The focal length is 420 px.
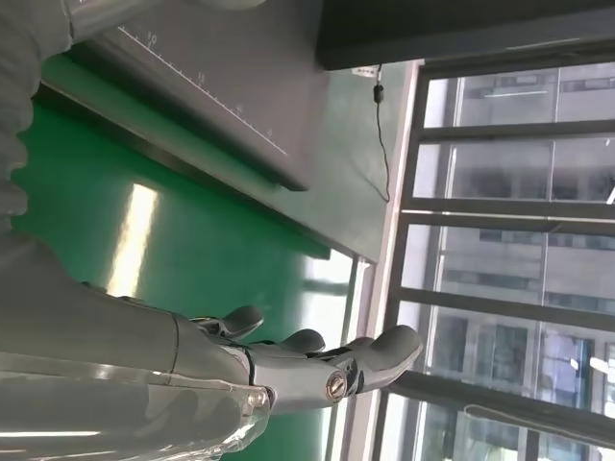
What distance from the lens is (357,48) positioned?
43.6cm

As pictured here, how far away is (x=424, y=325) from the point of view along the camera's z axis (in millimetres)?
2733

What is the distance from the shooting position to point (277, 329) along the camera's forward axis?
0.578 m

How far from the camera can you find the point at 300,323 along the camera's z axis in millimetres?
630

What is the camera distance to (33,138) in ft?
0.937
